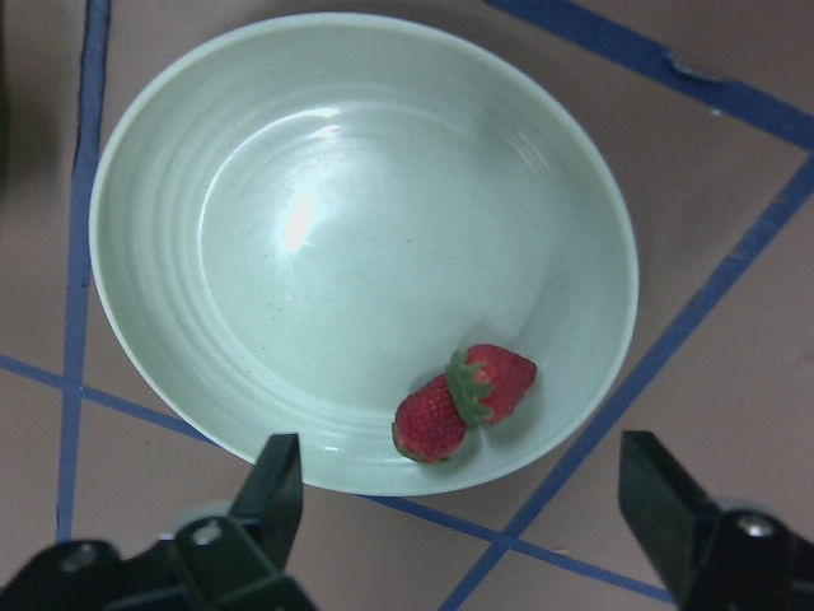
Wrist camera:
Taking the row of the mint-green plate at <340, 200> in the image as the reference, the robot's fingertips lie below it.
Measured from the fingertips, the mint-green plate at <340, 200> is 10 cm away.
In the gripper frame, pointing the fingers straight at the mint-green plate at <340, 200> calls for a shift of 4 cm to the left and 6 cm up.
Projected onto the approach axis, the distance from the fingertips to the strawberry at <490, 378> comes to 6 cm.
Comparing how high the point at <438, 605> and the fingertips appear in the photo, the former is lower.
